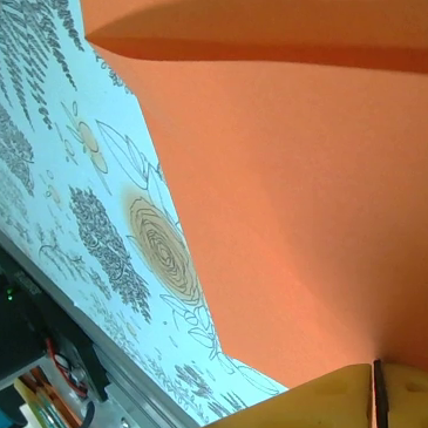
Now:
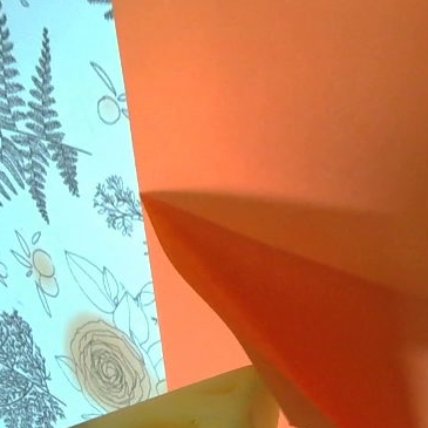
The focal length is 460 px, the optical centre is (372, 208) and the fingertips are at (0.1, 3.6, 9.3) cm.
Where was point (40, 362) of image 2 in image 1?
[120, 241]
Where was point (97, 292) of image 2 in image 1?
[130, 166]
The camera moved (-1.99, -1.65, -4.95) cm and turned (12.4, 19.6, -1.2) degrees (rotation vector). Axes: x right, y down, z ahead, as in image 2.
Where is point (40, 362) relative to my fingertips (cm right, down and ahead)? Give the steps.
Same point in image 1: (120, 241)
Lens distortion: small
Corrected for the turn = (120, 241) rotated by (-12.4, -19.6, 1.2) degrees = (-169, 365)
Parallax in x = -169 - 40 = -209 px
Pixels from centre = -169 - 372 = -541 px
Depth = (focal length * move right - pixels from centre * move ahead) / parallax = (460 * (-1.99) - (-541) * (-4.95)) / (-209) = (-915.4 - 2677.95) / (-209) = -3593.35 / (-209) = 17.2 cm
Right of the camera ~ -12.6 cm
Down from the camera ~ 5.9 cm
From the fingertips = (right, down, depth) - fingertips = (-12.6, 5.9, 17.2) - (0.1, 3.6, 9.3) = (-12.7, 2.3, 7.9) cm
Is that point where the fingertips would close? no
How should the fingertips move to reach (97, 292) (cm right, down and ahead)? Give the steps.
Same point in image 1: (130, 166)
Lens distortion: small
Corrected for the turn = (130, 166) rotated by (-12.4, -19.6, 1.2) degrees = (-128, 261)
Parallax in x = -128 - 97 = -225 px
Pixels from centre = -128 - 372 = -500 px
Depth = (focal length * move right - pixels from centre * move ahead) / parallax = (460 * (-1.99) - (-500) * (-4.95)) / (-225) = (-915.4 - 2475) / (-225) = -3390.4 / (-225) = 15.1 cm
Right of the camera = (x - centre x) * depth / focal length = (97 - 372) * 15.1 / 460 = -9.0 cm
Down from the camera = (y - centre y) * depth / focal length = (292 - 208) * 15.1 / 460 = 2.8 cm
From the fingertips = (right, down, depth) - fingertips = (-9.0, 2.8, 15.1) - (0.1, 3.6, 9.3) = (-9.1, -0.8, 5.8) cm
Is that point where the fingertips would close? no
